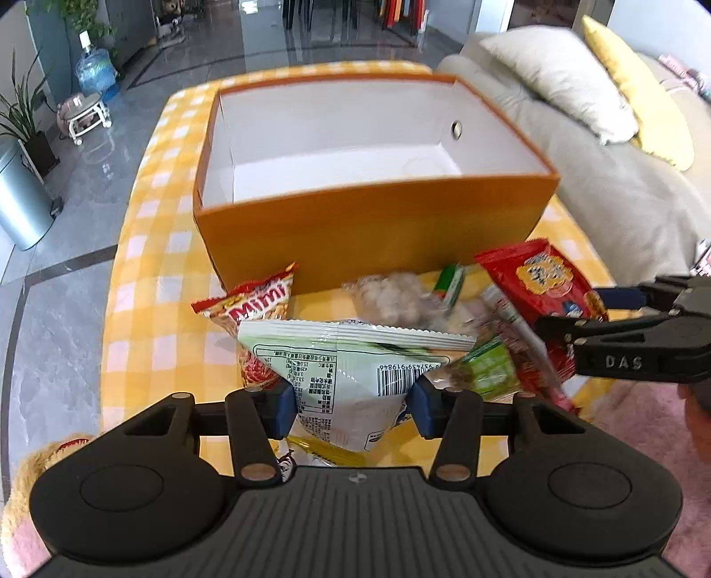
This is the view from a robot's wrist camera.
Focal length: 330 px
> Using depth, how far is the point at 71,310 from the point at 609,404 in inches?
About 46.2 inches.
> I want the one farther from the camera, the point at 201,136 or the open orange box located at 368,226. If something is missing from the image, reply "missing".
It's the point at 201,136.
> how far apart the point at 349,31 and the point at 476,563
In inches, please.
roughly 118.4 inches
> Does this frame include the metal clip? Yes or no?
No.
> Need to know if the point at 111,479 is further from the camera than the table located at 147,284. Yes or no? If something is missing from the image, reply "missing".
No.
